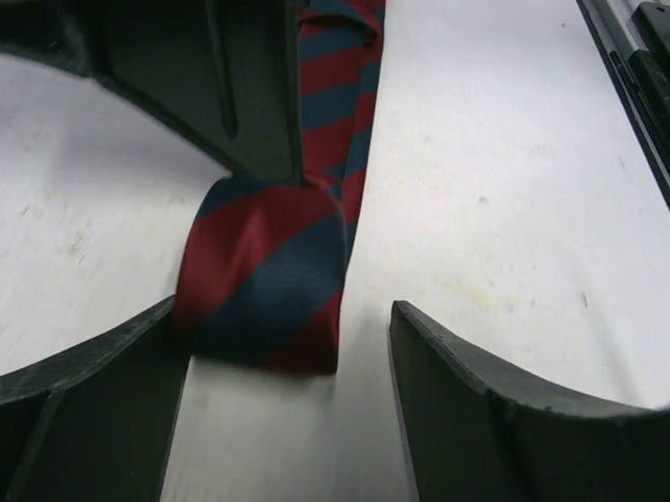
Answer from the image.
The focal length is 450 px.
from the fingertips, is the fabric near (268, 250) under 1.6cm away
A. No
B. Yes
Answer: A
